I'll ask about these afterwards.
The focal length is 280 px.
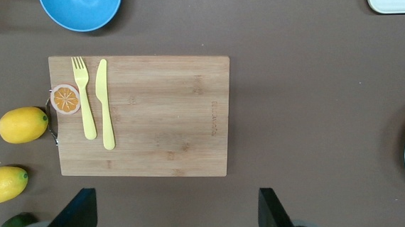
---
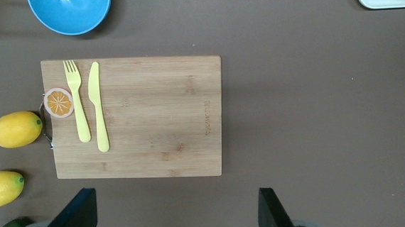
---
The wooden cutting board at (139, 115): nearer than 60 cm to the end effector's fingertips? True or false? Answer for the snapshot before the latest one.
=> true
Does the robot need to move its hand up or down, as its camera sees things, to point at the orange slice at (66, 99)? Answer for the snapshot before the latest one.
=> Up, in the image.
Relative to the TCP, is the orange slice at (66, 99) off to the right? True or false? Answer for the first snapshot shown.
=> false
